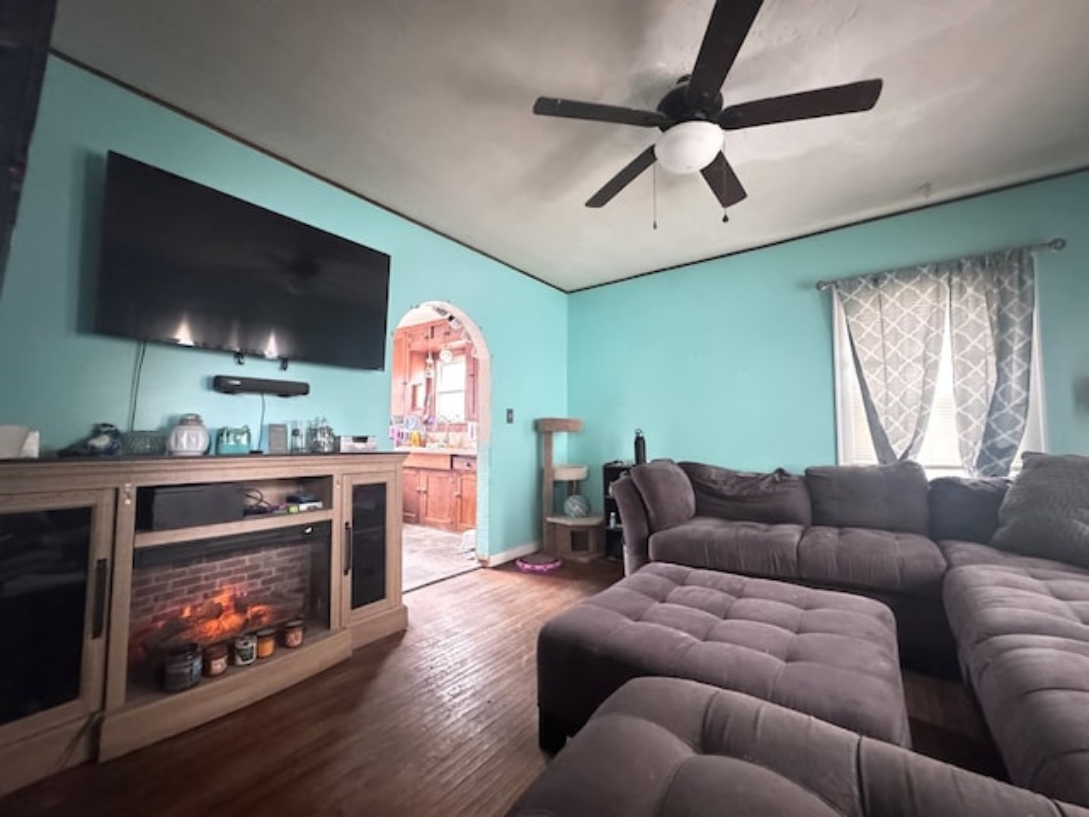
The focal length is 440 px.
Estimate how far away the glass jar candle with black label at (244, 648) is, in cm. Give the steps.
Opposite edges: (244, 635), (244, 666)
Actual size ≈ 13.1 cm
Apparent size = 666 - 635 = 31 px
Distance = focal length * actual size / apparent size = 440 * 13.1 / 31 = 185.9 cm
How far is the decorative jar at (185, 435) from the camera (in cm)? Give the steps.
Opposite edges: (188, 413), (188, 456)
Actual size ≈ 18.4 cm
Apparent size = 456 - 413 = 43 px
Distance = focal length * actual size / apparent size = 440 * 18.4 / 43 = 188.3 cm
